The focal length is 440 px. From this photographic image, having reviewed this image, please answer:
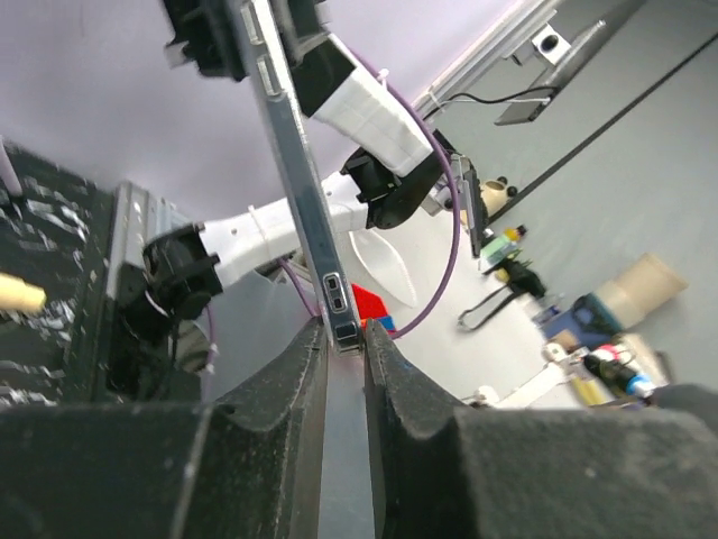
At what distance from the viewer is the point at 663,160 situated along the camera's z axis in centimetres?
239.5

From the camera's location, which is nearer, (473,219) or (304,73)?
(304,73)

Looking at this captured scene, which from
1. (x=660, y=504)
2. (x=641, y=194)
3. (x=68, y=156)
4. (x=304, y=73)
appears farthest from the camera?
(x=641, y=194)

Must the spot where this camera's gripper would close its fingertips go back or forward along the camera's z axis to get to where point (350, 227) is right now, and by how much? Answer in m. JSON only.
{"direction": "forward", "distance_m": 0.386}

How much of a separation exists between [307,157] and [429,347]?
8.286 feet

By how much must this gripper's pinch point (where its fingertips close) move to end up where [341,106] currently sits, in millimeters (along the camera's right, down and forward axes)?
(-6, -160, 224)

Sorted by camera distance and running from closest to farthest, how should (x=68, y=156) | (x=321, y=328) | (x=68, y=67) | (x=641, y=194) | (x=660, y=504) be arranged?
(x=660, y=504), (x=321, y=328), (x=68, y=67), (x=68, y=156), (x=641, y=194)

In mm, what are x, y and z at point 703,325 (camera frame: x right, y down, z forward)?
(1655, 243, 2032)

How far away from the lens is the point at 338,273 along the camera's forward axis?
0.431ft

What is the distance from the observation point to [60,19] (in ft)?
1.725

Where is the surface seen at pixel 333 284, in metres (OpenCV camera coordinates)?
(-0.005, 0.003, 0.132)

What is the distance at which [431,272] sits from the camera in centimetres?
266.8

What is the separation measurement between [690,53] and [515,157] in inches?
42.37

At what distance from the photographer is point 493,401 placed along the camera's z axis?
0.998 meters

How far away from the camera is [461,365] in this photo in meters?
2.407

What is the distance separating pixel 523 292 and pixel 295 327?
1882mm

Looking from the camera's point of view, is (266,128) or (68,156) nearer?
(266,128)

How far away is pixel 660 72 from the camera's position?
2.569m

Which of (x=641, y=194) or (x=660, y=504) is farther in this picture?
(x=641, y=194)

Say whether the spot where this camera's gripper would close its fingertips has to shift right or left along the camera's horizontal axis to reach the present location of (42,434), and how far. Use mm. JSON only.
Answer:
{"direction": "left", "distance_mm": 21}

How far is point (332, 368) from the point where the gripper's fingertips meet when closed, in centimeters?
70.4

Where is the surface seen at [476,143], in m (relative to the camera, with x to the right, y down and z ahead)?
(0.922, -0.954, 3.220)

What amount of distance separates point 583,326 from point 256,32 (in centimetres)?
233.2

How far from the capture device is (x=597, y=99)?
275.5cm

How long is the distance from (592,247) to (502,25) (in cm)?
211.6

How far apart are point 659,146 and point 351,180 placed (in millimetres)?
2634

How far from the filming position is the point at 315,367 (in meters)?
0.097
